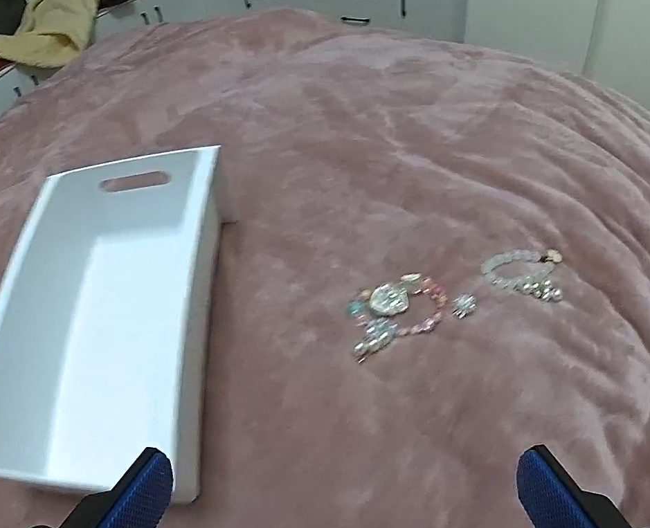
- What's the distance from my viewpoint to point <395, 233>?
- That's 41.4 cm.
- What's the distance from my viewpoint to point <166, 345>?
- That's 25.2 cm.
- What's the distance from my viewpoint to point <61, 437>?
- That's 30.3 cm.
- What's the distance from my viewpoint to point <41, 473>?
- That's 27.3 cm.
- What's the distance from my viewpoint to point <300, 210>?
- That's 44.3 cm.
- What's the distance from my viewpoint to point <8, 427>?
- That's 24.8 cm.
